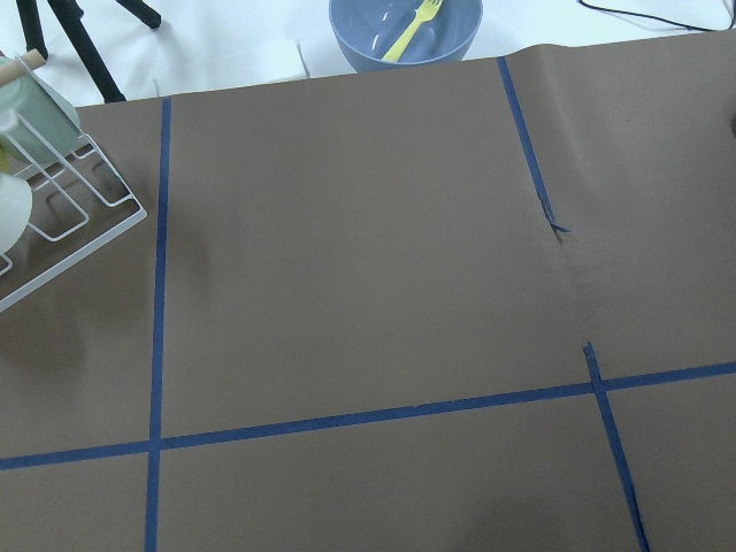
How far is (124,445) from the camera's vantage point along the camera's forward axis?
0.47 metres

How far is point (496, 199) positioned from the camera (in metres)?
0.56

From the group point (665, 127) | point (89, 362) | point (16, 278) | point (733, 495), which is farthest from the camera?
point (665, 127)

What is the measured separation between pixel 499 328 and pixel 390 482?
173mm

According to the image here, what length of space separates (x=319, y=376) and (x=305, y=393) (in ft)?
0.07

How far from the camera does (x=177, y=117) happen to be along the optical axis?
0.61 meters

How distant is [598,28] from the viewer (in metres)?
0.79

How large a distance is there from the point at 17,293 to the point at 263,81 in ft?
1.40

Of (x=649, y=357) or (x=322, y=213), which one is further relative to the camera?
(x=322, y=213)

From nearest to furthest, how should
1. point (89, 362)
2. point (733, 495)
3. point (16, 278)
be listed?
point (733, 495) → point (89, 362) → point (16, 278)

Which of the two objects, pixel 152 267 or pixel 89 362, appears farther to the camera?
pixel 152 267

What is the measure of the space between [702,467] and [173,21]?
0.88 m

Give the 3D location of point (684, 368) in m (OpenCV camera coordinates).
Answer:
(0.288, 0.082, 0.487)

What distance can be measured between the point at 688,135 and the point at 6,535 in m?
0.77

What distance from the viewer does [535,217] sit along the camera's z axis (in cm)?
55.2

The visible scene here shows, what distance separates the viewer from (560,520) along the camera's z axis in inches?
17.36

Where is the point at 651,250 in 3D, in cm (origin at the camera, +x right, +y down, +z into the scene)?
(28.3, -2.9, 53.4)

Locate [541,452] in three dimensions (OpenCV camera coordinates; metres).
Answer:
(0.149, 0.150, 0.463)

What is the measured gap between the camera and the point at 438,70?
0.63 metres

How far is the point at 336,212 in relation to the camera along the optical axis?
56.1 cm

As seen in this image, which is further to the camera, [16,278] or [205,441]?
[16,278]

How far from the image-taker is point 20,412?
19.24 inches

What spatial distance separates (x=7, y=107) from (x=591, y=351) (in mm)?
546
